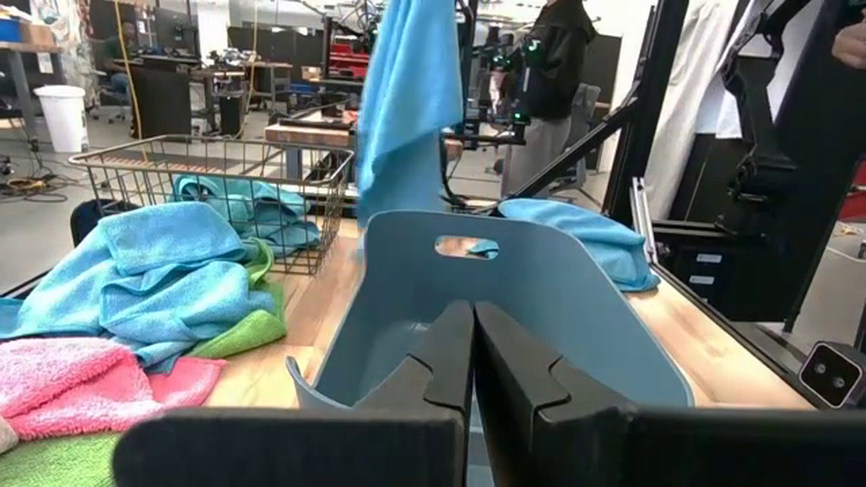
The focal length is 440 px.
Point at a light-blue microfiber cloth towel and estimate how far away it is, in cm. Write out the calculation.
Pixel: (609, 238)
Edges: (530, 199), (659, 280)
Apparent size = sqrt((659 - 530)**2 + (280 - 199)**2) = 152 px
Real size ~ 21.3 cm
Distance from the camera = focal length * real size / apparent size = 440 * 21.3 / 152 = 61.7 cm
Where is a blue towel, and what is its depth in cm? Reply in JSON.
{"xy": [263, 210], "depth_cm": 53.5}
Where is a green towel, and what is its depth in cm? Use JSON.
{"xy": [64, 461], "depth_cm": 23.1}
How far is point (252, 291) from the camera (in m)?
0.438
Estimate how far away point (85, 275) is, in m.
0.407
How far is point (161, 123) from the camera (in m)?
5.015
